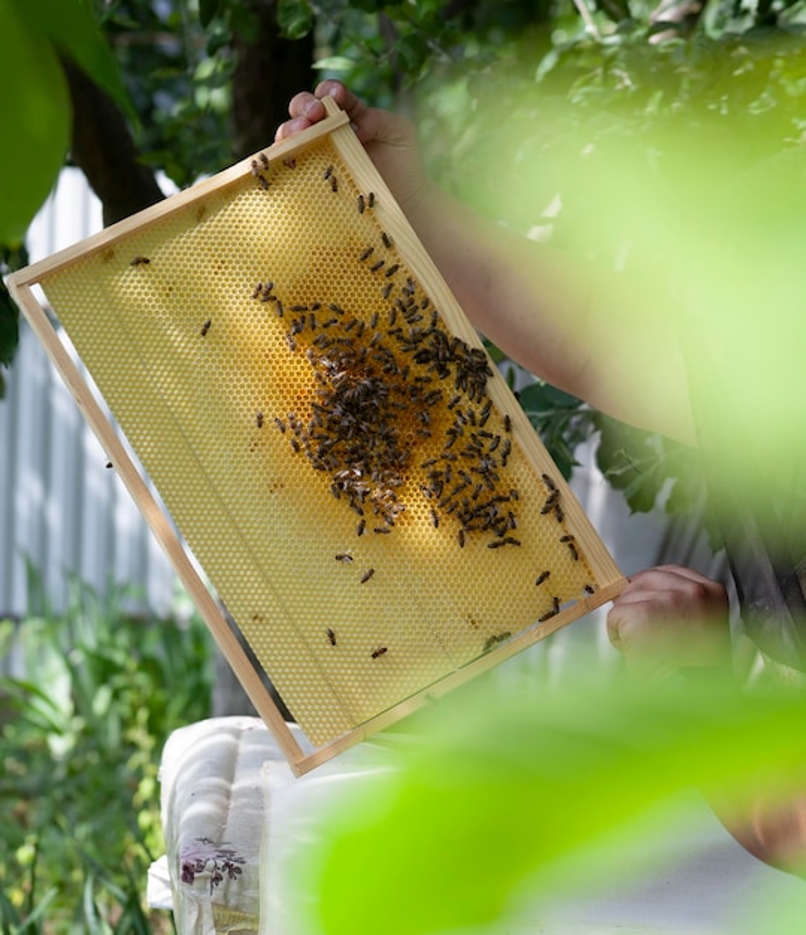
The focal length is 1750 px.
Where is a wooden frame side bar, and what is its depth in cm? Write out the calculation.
Position in the image: (157, 520)
Edges: (9, 278), (296, 766)
Span in pixels = √((296 − 9)² + (766 − 278)²) = 566 px
Physical span ≈ 42.5 cm
Depth = focal length × physical span / span in pixels = 1750 × 42.5 / 566 = 131.4 cm
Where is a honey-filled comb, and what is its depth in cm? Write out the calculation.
Position in the image: (320, 441)
Edges: (164, 202), (475, 674)
Span in pixels = √((475 − 164)² + (674 − 202)²) = 565 px
Physical span ≈ 43.0 cm
Depth = focal length × physical span / span in pixels = 1750 × 43.0 / 565 = 133.2 cm
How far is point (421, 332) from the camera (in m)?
1.348
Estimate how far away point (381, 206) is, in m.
1.346
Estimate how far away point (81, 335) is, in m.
1.332
